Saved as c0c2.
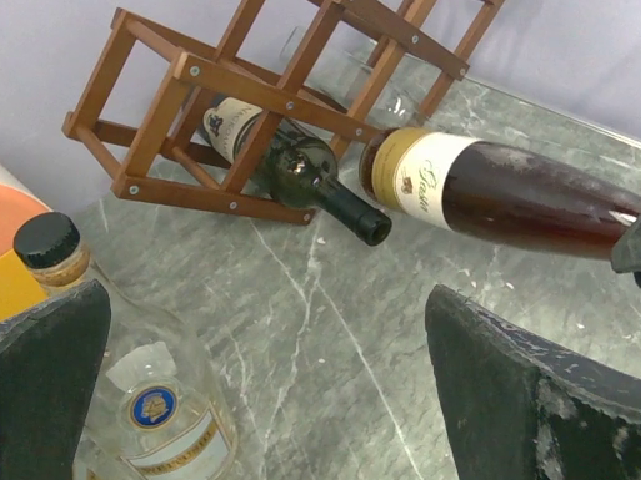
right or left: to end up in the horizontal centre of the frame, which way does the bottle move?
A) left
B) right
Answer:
A)
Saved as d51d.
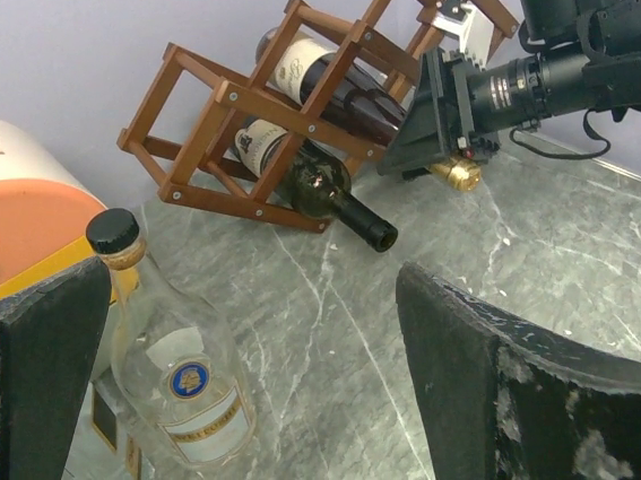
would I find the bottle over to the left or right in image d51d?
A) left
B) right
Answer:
A)
